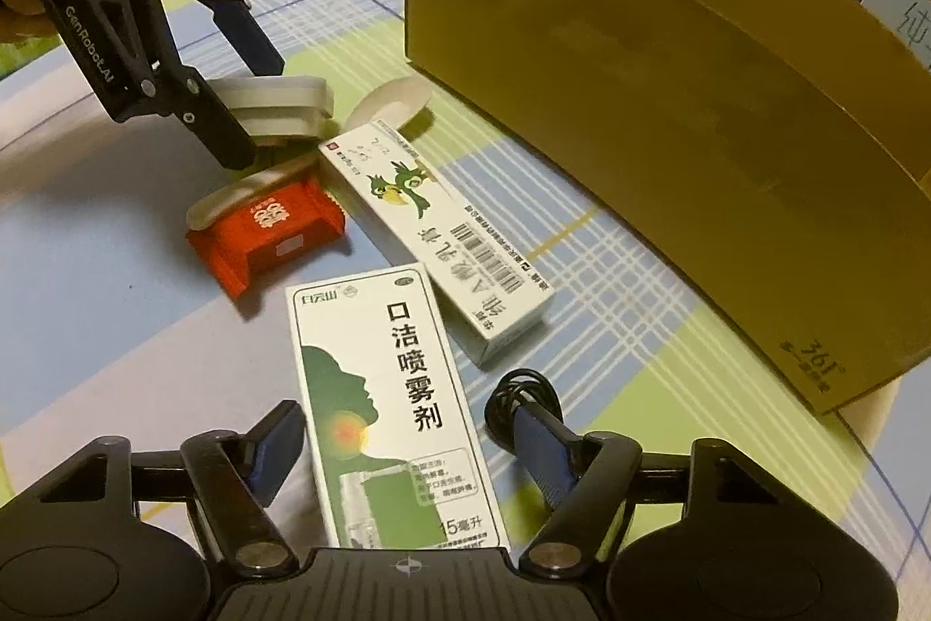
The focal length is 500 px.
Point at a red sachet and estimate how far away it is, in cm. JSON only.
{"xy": [269, 231], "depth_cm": 20.7}
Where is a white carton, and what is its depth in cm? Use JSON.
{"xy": [392, 192], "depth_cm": 21.8}
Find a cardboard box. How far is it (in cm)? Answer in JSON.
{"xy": [760, 129], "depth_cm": 14.7}
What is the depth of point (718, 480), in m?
0.07
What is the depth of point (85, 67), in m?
0.14
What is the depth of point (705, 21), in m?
0.14
